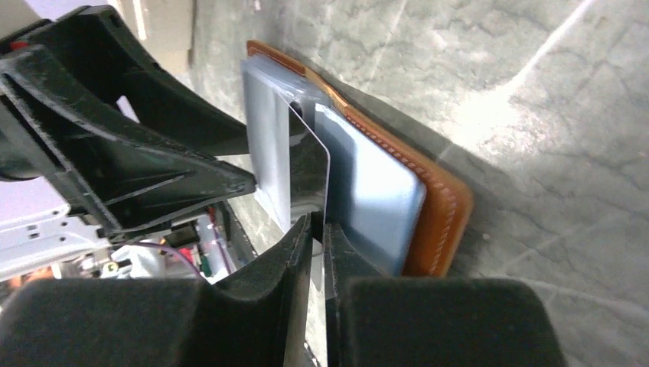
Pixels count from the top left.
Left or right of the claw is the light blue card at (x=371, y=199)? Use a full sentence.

To bring the tool in line with the light blue card at (x=371, y=199), nudge it right.

